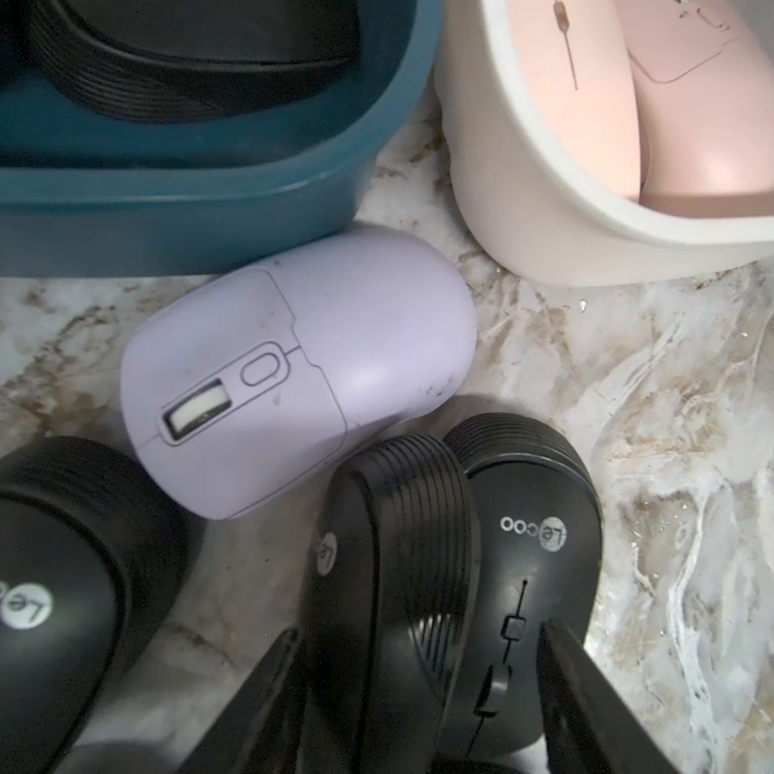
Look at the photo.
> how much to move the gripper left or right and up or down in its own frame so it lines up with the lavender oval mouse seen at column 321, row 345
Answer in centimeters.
left: 2.4 cm / up: 5.0 cm
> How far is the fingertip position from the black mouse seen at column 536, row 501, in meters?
0.051 m
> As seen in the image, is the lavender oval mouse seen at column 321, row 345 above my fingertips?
yes
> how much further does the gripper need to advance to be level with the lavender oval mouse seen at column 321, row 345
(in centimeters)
4.3 cm
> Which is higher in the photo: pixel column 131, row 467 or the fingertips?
pixel column 131, row 467
